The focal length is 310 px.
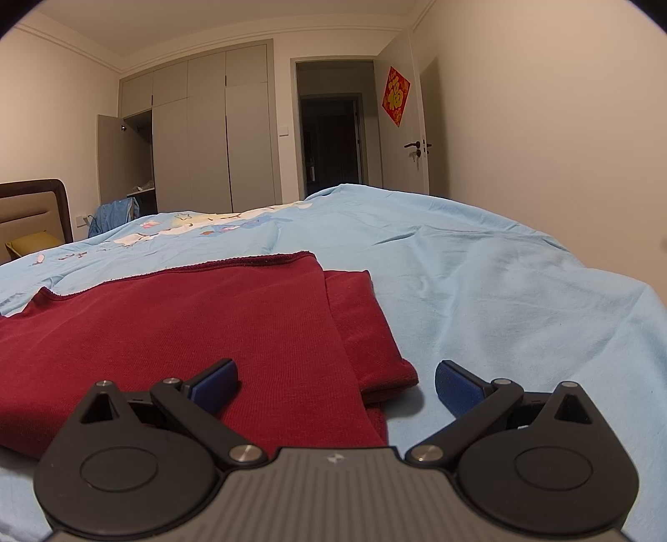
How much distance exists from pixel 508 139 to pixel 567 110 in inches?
20.61

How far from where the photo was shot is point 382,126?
258.0 cm

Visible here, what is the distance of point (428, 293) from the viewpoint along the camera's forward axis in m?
0.245

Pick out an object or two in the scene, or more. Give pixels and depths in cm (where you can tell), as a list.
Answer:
- bed cover [501,292]: 21.9 cm
- headboard [36,209]
- dark doorway [332,149]: 404.2 cm

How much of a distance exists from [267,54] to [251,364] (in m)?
3.267

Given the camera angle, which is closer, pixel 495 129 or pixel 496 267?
pixel 496 267

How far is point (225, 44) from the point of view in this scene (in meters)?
2.285

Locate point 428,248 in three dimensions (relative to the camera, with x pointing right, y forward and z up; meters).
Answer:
(0.109, 0.362, 0.044)

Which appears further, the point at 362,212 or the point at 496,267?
the point at 362,212

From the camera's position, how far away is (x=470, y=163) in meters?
1.988

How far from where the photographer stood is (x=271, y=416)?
109 mm

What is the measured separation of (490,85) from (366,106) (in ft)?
7.779

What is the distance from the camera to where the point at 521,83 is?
123.8cm

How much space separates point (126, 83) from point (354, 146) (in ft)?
10.305

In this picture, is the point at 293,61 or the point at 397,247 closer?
the point at 397,247

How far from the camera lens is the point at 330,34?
2.346 metres

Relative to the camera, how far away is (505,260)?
28.9 cm

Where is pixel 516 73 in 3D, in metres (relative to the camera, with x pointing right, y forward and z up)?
(1.021, 1.244, 1.211)
